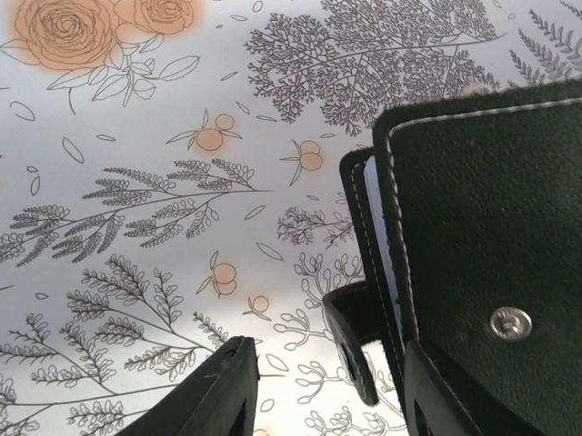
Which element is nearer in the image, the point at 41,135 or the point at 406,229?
the point at 406,229

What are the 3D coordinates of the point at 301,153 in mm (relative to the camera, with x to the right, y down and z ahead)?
(5, -31, 188)

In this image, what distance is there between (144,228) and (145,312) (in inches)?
1.34

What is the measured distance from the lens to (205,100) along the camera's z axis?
0.605 feet

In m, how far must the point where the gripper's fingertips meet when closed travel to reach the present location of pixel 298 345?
0.080

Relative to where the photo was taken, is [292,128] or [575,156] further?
[292,128]

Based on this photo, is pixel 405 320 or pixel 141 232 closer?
pixel 405 320

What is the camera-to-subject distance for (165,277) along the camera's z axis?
167mm

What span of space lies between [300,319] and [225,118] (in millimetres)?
97

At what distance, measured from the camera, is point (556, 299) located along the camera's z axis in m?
0.078

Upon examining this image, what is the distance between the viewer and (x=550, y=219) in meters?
0.073

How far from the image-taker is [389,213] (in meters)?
0.083

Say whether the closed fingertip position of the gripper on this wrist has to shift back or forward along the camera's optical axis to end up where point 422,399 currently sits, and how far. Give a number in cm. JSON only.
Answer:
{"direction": "back", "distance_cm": 3.4}

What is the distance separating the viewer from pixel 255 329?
0.170 m

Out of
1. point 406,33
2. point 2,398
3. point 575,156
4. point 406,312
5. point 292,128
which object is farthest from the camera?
point 406,33

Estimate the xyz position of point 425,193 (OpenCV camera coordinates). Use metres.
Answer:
(0.028, -0.005, 0.079)

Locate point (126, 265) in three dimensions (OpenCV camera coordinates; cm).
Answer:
(-6.6, 1.9, 16.5)

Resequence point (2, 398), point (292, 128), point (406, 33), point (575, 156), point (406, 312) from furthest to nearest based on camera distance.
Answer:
point (406, 33), point (292, 128), point (2, 398), point (406, 312), point (575, 156)

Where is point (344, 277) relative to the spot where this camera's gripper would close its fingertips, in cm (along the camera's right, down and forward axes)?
(1.5, -0.7, 8.6)

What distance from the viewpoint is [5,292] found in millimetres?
156

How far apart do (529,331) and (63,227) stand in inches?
6.53

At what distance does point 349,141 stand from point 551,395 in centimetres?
13.8

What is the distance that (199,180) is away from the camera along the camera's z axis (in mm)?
177

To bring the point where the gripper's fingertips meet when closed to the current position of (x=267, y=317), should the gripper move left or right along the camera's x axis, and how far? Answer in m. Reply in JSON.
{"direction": "left", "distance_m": 0.020}

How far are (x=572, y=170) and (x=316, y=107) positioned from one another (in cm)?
13.9

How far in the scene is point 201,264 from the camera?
171 millimetres

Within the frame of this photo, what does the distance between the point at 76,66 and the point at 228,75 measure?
0.210 feet
